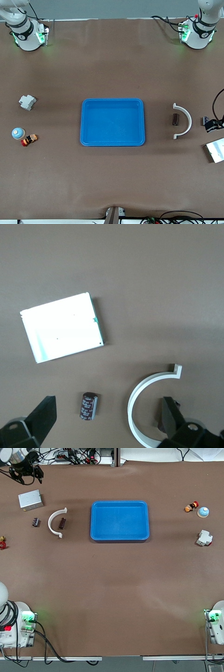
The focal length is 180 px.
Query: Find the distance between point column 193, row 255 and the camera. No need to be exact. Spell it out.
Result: Thirty-five centimetres
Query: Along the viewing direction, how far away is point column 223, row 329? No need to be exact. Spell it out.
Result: Thirty-five centimetres
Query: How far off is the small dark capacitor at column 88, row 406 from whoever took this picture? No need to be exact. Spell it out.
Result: Thirty-five centimetres
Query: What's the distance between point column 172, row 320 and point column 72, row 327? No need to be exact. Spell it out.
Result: Nineteen centimetres
